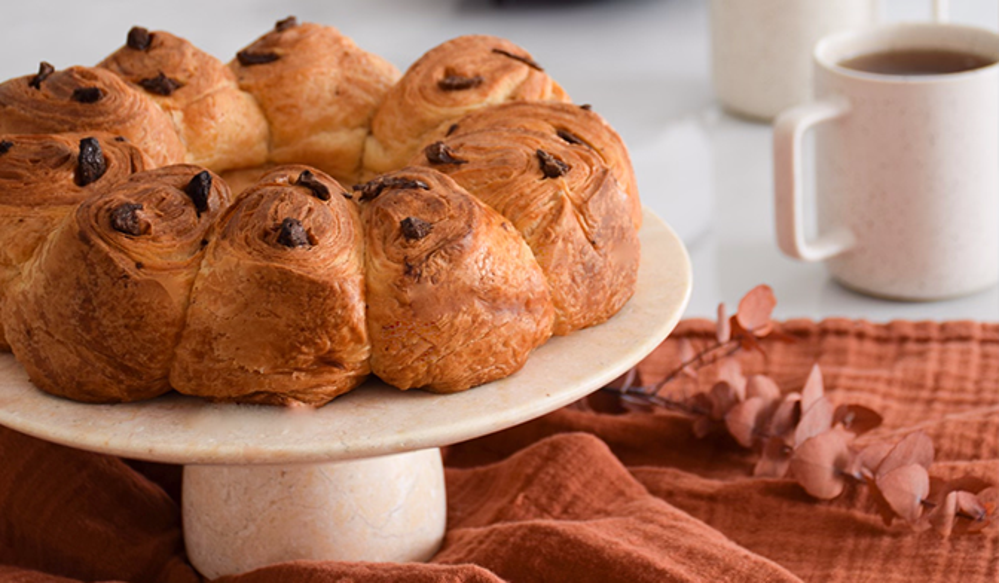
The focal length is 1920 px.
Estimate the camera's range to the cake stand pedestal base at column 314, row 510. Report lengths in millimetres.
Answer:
approximately 667 mm
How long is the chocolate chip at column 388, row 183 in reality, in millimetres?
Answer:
approximately 23 mm
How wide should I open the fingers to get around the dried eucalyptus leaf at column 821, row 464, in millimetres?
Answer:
approximately 24 mm
